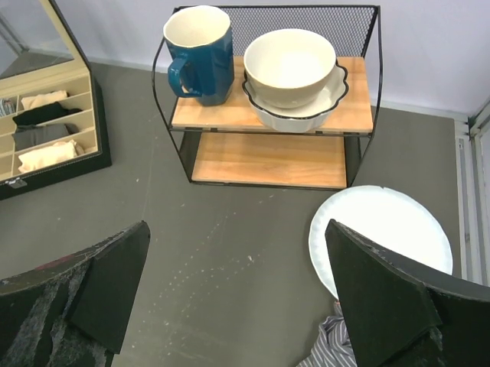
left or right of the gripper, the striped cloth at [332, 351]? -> Right, that's it.
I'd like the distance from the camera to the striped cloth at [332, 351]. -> About 367 mm from the camera.
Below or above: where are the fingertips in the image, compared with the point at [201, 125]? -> In the image, the fingertips are below the point at [201, 125].
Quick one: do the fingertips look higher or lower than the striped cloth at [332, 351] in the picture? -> In the picture, the fingertips appear higher than the striped cloth at [332, 351].
